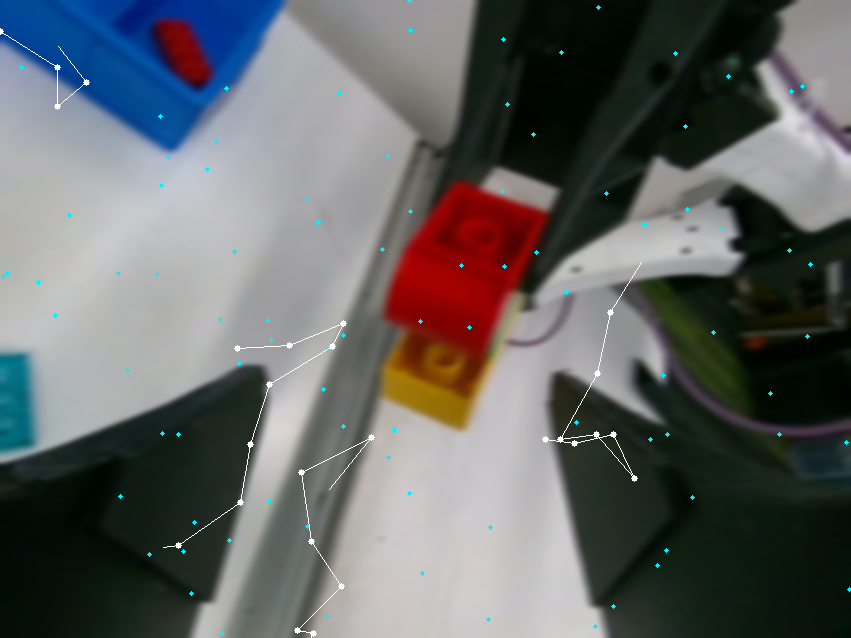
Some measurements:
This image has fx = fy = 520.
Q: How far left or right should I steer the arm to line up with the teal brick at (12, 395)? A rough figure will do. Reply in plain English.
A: For the teal brick at (12, 395): 26 centimetres to the left.
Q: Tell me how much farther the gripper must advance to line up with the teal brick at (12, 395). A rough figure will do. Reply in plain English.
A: It's 9 centimetres.
